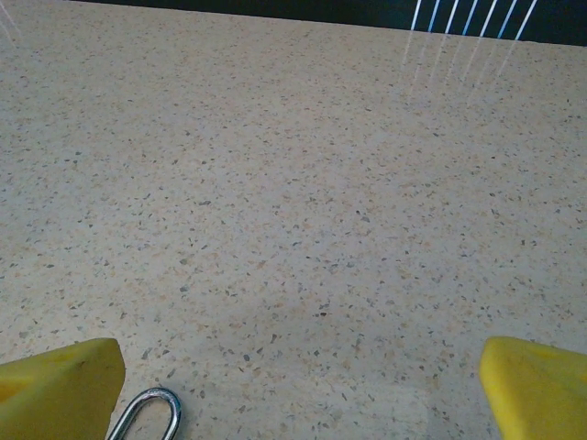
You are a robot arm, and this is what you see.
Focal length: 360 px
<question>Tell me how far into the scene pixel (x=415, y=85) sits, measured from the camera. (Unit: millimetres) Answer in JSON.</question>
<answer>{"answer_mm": 320}</answer>
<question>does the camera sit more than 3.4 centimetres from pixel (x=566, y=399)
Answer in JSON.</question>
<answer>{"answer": true}</answer>
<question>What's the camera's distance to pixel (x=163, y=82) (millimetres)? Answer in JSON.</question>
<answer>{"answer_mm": 317}</answer>
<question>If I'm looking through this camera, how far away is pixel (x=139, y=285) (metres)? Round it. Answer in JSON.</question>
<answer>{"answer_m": 0.19}</answer>
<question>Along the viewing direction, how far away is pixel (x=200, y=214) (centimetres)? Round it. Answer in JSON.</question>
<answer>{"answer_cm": 22}</answer>
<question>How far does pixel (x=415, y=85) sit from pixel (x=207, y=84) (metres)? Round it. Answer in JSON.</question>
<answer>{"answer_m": 0.18}</answer>
